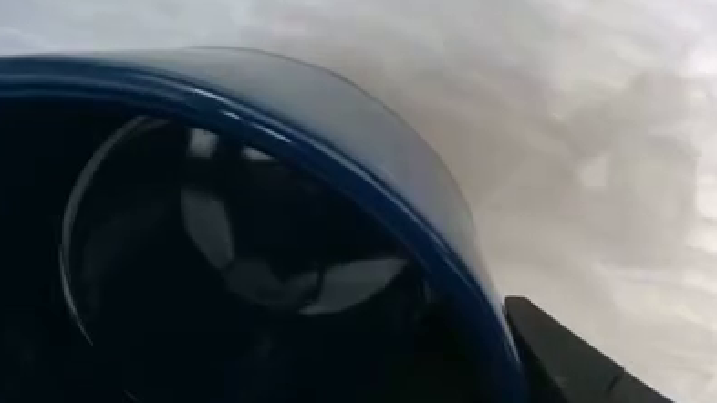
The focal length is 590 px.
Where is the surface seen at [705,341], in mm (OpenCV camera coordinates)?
(95, 39, 150)

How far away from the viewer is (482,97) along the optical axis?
0.484 feet

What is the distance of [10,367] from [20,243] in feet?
0.08

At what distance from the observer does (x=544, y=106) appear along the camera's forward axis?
0.479 ft

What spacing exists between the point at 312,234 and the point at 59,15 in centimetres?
8.7

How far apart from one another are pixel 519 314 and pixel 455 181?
0.06m

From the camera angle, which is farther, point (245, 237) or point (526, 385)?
point (245, 237)

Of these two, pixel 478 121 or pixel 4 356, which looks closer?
pixel 4 356

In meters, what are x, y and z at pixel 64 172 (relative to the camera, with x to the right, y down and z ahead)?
(-0.062, -0.006, 0.136)

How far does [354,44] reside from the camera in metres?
0.15

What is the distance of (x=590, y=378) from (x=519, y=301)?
0.101ft

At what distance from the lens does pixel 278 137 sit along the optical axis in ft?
0.21

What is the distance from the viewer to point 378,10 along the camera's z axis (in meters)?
0.15

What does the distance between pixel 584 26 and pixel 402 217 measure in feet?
0.33

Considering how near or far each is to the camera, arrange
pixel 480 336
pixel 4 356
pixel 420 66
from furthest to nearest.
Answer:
pixel 420 66 > pixel 4 356 > pixel 480 336

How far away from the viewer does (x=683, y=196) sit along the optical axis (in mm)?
145

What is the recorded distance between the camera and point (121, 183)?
0.468 ft

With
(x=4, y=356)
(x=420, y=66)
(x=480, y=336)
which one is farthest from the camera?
(x=420, y=66)

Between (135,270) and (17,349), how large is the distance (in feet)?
0.09

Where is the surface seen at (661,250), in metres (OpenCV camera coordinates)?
(0.081, 0.013, 0.148)

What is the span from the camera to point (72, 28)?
0.16 meters

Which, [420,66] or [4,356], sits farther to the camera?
[420,66]

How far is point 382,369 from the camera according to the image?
140mm
